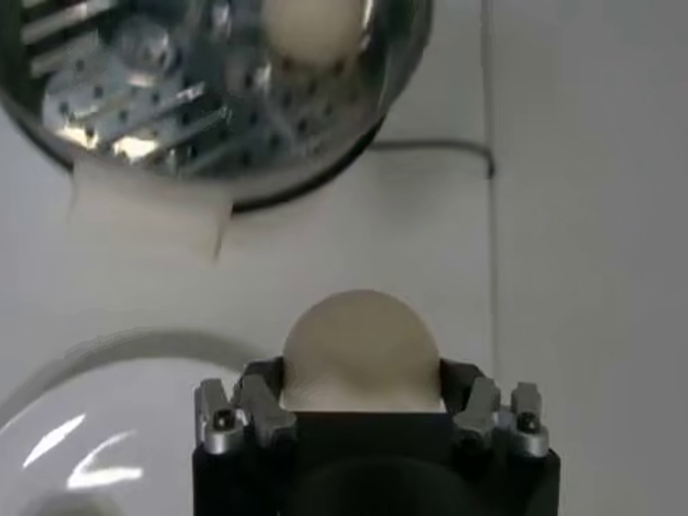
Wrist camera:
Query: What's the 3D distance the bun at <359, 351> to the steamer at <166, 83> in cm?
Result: 24.0 centimeters
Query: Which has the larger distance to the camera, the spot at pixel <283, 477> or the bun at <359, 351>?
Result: the bun at <359, 351>
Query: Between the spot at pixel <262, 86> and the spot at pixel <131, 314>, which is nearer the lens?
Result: the spot at pixel <262, 86>
